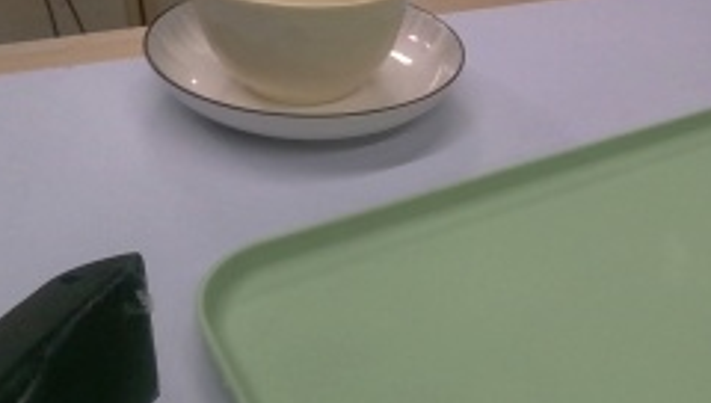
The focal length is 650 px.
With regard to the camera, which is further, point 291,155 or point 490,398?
point 291,155

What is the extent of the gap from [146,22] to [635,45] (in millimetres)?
1203

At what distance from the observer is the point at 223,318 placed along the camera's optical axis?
0.237m

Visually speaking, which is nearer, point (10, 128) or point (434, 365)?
point (434, 365)

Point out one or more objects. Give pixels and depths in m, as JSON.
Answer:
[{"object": "tray", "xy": [519, 327], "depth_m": 0.243}, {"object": "bowl", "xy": [294, 16], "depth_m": 0.302}]

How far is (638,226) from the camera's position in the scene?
0.976ft

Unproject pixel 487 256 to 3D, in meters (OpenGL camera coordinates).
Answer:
(0.057, -0.024, -0.274)

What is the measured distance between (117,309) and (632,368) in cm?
20.3

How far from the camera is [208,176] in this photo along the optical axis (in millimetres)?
317

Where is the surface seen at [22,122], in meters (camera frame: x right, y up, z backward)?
(-0.175, 0.041, -0.345)

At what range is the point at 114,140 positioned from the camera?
1.106ft

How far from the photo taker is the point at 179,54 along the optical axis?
384 mm

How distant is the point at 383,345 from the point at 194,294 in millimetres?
78

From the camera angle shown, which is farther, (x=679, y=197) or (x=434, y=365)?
(x=679, y=197)

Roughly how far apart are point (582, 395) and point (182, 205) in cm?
18.8

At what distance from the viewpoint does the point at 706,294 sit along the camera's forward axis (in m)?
0.263

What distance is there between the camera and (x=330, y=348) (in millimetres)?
230

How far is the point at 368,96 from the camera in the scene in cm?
37.3
